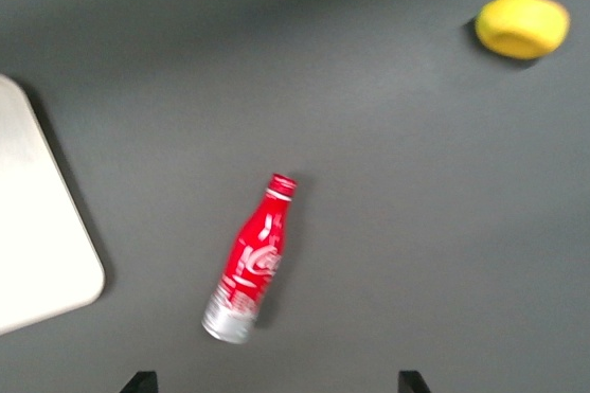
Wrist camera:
- More than 10 cm wide: is that true of the bottle?
- No
- Along its longest axis, how long is the bottle? Roughly is fine.
- 19 cm
